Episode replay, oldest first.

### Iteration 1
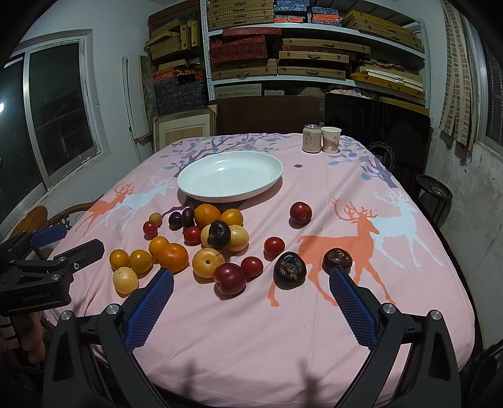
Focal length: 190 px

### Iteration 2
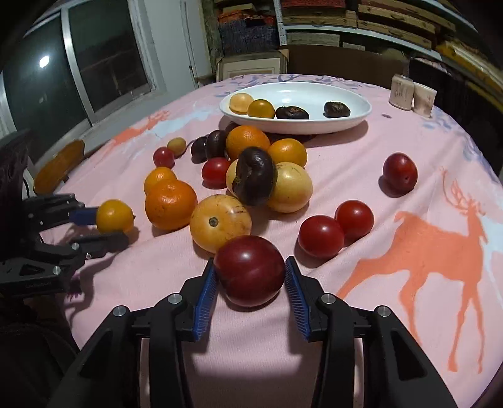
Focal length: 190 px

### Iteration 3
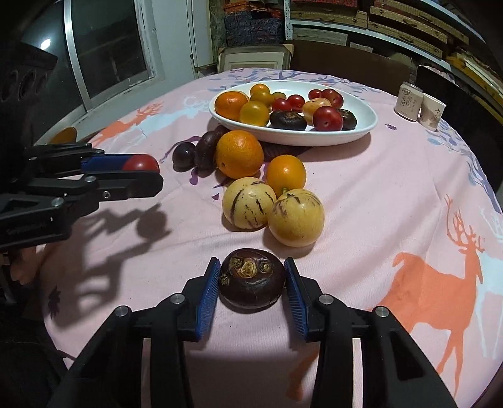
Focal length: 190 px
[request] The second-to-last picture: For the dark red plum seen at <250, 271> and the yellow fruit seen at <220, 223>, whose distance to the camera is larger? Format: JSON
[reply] {"answer": "yellow fruit"}
